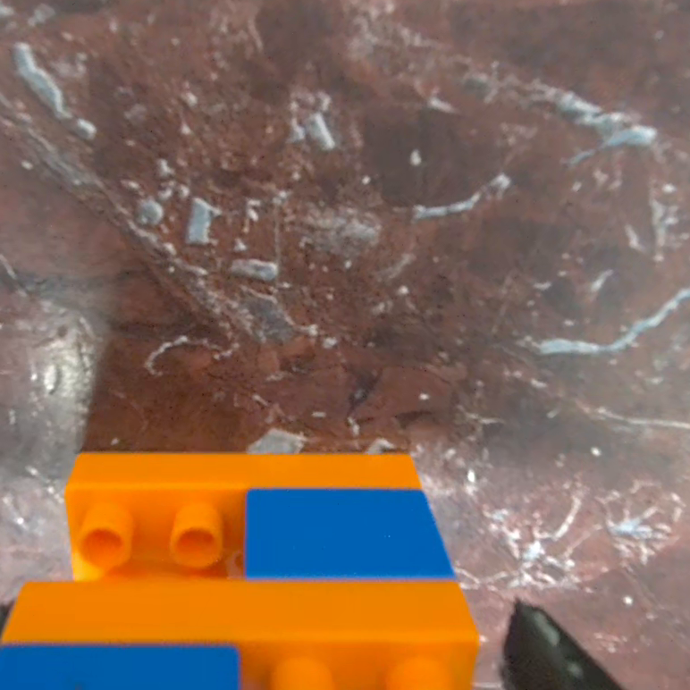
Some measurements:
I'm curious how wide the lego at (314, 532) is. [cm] About 1.4 centimeters.
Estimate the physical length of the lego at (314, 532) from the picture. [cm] About 3.0 centimeters.
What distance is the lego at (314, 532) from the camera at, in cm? About 9.3 centimeters.
